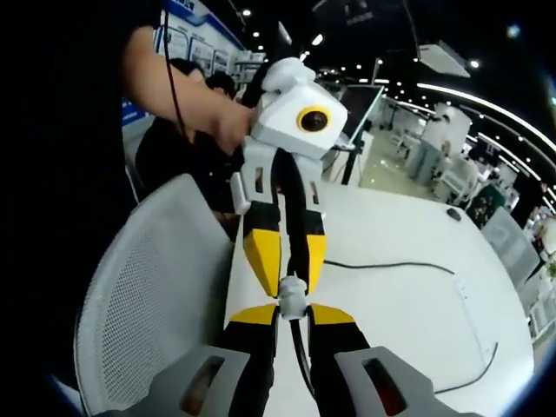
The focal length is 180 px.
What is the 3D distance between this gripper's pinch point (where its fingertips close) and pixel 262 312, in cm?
4.3

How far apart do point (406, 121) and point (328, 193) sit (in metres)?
5.555

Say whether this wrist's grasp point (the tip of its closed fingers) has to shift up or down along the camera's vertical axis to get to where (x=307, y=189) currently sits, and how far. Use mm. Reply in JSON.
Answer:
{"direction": "up", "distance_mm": 85}

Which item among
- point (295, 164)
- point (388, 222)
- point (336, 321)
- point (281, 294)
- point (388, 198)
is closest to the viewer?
point (336, 321)

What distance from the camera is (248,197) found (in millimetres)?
131

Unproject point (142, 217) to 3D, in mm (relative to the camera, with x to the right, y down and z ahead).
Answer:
(-198, 2, 198)

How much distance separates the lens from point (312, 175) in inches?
6.55

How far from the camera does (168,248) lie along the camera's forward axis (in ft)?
0.773

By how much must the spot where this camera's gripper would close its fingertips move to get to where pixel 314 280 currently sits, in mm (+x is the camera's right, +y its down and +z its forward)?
(18, -12, 9)

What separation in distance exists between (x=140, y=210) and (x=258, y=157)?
188 millimetres

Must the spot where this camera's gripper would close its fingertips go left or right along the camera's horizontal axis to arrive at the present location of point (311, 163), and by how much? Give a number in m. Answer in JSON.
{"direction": "right", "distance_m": 0.020}

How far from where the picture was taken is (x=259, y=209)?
0.432ft

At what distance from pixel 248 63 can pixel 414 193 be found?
405.1 centimetres

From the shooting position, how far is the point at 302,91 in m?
0.108

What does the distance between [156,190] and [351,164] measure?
2.396 feet

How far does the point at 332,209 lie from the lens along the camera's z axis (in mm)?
513

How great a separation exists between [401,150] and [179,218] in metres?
4.711

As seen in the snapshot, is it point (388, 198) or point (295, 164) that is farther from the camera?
point (388, 198)

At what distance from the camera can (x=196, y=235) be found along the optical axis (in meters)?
0.301

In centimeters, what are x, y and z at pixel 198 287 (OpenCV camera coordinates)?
(-14.8, 12.2, 26.9)

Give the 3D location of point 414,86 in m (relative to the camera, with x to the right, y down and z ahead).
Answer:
(3.837, -3.862, 3.390)

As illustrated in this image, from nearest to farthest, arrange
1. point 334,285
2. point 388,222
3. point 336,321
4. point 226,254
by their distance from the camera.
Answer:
point 336,321, point 334,285, point 226,254, point 388,222

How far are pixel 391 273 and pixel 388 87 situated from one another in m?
6.099

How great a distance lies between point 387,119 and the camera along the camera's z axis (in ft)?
14.376

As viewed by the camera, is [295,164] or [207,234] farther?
[207,234]

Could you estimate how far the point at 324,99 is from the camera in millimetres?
113
